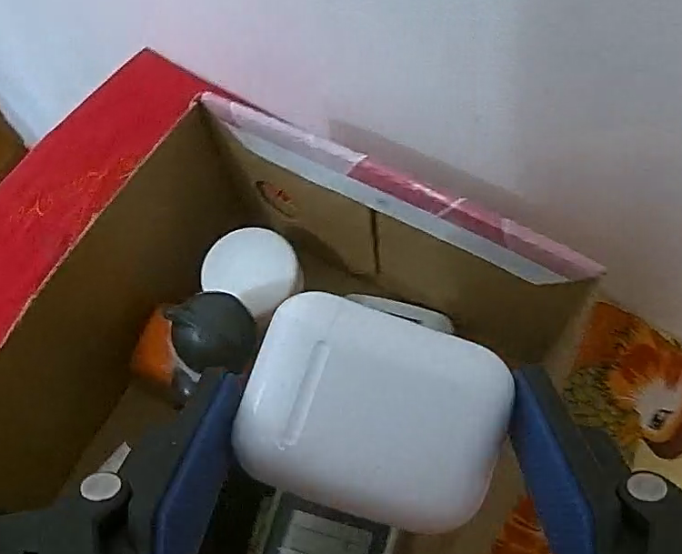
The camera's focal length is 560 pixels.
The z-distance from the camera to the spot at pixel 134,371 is 26.4 cm.
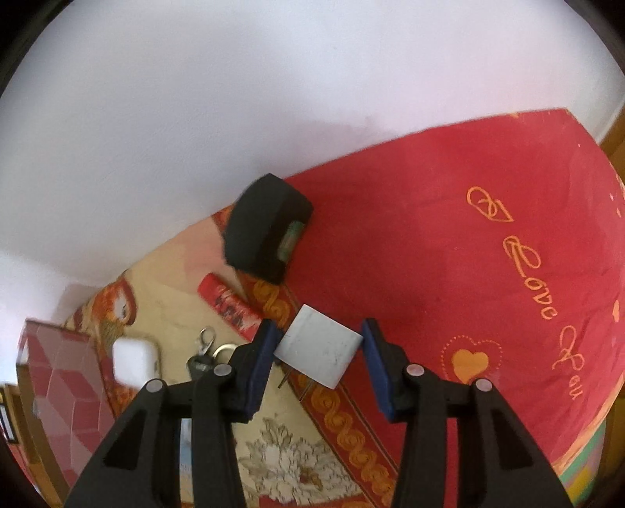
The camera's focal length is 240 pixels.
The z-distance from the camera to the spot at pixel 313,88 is 15.1 cm.
